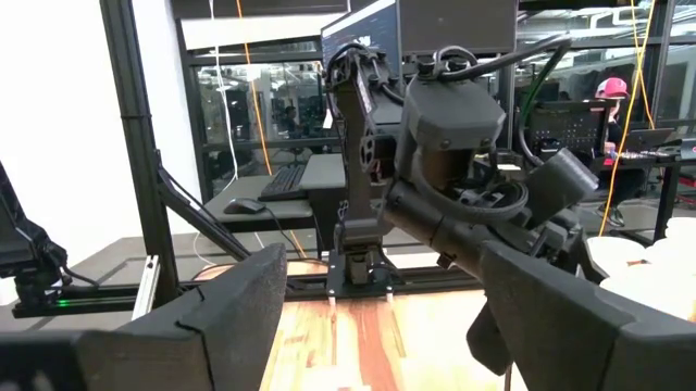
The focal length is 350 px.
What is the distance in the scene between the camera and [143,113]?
0.569 meters

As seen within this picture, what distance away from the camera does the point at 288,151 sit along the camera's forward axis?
358.6 cm

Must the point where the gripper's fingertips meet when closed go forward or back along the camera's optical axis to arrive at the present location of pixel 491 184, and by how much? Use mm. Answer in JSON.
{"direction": "forward", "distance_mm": 160}

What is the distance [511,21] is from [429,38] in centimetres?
78.4

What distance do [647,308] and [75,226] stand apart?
10.217 ft

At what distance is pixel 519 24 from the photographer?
3.375 meters

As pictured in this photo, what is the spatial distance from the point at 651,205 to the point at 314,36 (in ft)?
10.755

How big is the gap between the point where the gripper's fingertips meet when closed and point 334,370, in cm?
42.9

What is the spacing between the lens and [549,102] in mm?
2014

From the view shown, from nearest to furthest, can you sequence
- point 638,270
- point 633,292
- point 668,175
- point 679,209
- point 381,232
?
point 633,292 < point 638,270 < point 381,232 < point 668,175 < point 679,209

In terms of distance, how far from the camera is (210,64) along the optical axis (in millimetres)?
3357

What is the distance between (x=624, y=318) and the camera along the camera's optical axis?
2.37 inches

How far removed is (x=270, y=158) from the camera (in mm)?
3601

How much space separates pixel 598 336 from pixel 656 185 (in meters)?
3.382

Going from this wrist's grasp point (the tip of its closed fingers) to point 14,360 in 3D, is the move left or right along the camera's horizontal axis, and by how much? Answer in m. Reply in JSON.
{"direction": "left", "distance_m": 0.044}

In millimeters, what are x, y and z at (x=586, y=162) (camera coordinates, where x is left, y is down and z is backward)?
(-1425, -197, -2147)

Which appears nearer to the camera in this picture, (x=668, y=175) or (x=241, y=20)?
(x=668, y=175)

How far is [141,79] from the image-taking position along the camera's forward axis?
1.854ft

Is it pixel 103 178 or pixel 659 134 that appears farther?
pixel 103 178

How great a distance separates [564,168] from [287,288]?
0.521m

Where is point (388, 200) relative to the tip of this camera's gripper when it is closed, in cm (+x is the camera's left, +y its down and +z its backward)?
(-1.8, -1.4, -18.2)

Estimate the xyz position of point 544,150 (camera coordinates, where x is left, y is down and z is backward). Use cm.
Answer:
(-114.3, -26.6, -211.2)

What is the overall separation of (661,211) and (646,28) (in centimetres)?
193.8

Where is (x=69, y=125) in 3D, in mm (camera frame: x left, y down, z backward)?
(1932, -467, -2354)

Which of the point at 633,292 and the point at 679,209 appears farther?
the point at 679,209

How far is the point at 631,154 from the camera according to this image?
2208 millimetres

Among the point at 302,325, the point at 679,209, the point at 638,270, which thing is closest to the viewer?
the point at 638,270
